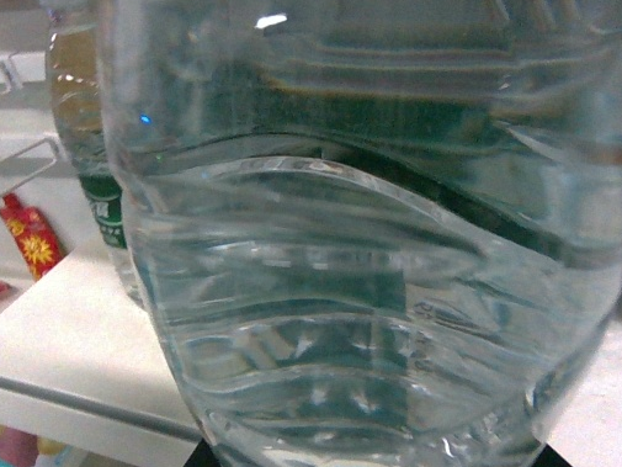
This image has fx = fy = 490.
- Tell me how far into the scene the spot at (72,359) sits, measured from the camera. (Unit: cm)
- 33.8 cm
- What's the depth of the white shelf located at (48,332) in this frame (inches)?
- 14.4 in
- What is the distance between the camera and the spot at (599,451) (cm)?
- 23.8 cm
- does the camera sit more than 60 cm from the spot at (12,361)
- no
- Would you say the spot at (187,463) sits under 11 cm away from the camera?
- yes
